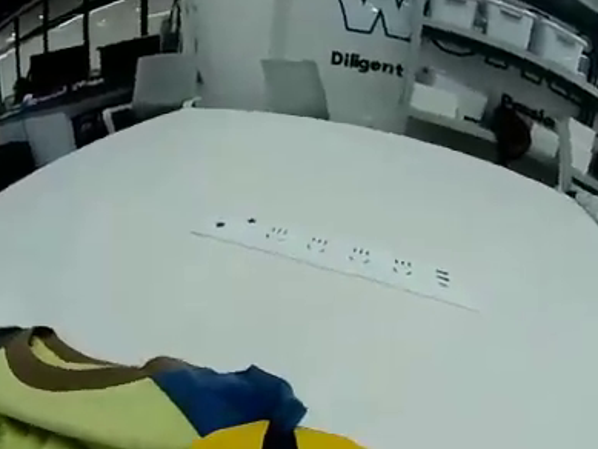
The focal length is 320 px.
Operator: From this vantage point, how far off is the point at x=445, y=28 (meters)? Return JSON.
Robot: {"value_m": 1.397}
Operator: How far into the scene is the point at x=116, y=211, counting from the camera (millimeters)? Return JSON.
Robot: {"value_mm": 353}
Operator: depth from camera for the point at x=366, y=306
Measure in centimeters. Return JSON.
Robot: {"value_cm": 24.9}
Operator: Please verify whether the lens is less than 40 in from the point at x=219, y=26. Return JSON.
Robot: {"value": false}
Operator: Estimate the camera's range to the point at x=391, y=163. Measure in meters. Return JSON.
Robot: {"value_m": 0.582}
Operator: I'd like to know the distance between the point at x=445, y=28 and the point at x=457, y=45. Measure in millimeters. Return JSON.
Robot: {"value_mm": 693}
